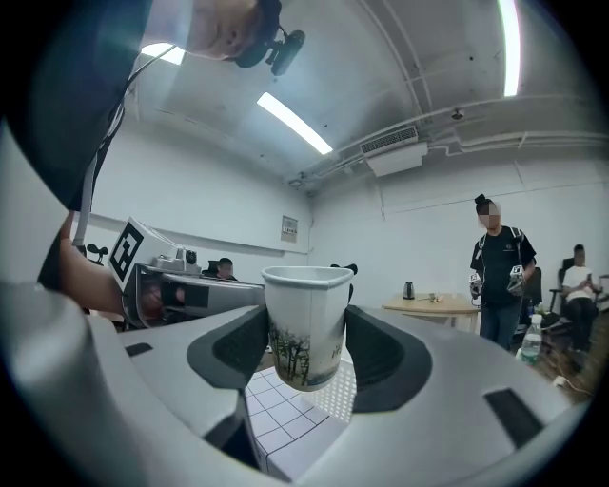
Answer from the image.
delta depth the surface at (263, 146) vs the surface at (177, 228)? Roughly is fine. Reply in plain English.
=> Around 0.7 m, I think.
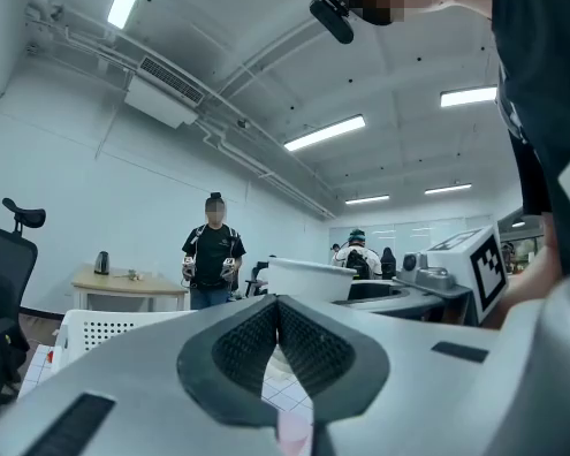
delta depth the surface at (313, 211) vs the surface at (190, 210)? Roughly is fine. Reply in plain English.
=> Around 3.2 m, I think.
